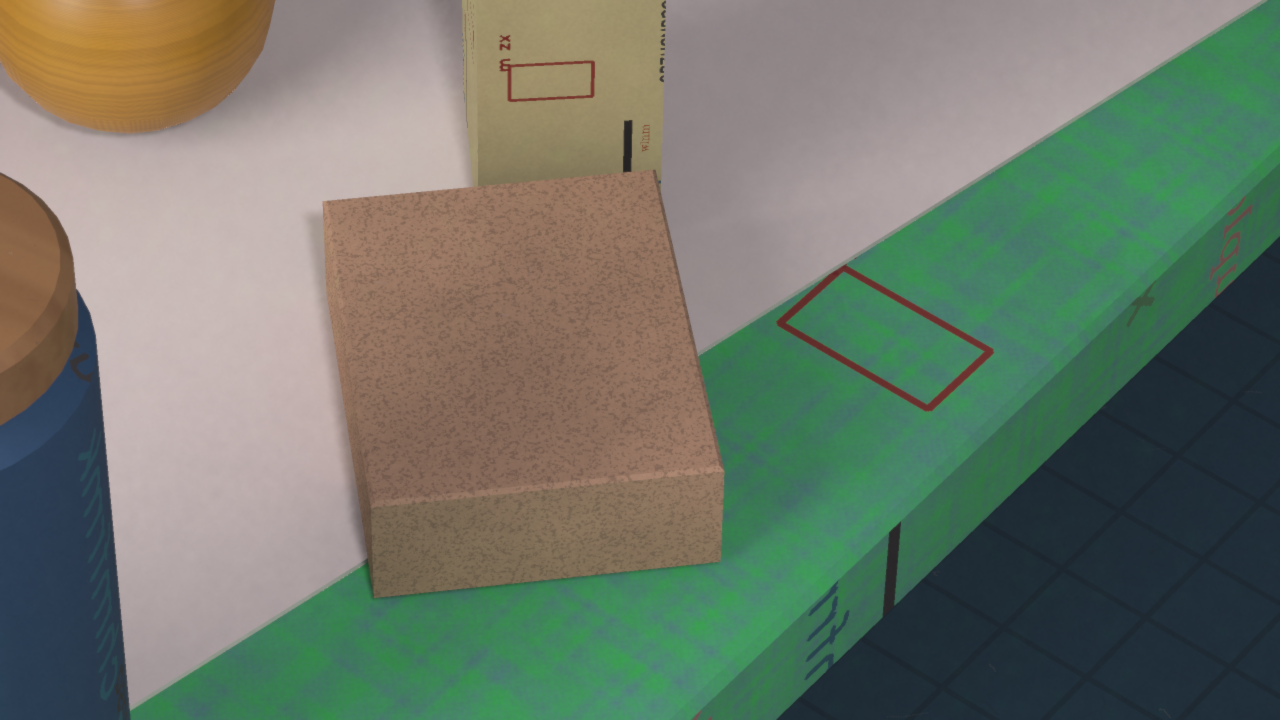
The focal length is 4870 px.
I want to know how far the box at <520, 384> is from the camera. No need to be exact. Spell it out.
ninety-two centimetres
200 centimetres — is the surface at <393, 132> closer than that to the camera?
yep
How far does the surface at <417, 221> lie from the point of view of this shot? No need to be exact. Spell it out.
ninety-five centimetres
